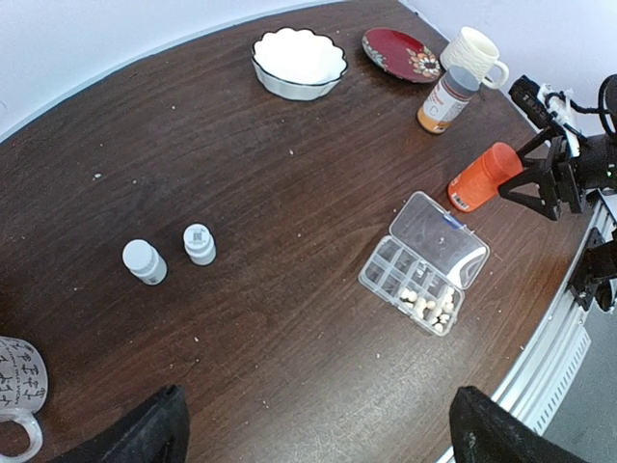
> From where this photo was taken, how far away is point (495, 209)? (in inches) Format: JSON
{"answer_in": 17.9}
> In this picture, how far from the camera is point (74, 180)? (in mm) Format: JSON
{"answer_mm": 327}
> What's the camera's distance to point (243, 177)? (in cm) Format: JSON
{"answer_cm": 37.8}
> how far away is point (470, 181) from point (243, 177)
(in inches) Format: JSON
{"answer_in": 11.4}
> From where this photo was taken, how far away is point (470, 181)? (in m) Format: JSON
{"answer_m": 0.389}
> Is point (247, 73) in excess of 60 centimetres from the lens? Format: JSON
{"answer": false}
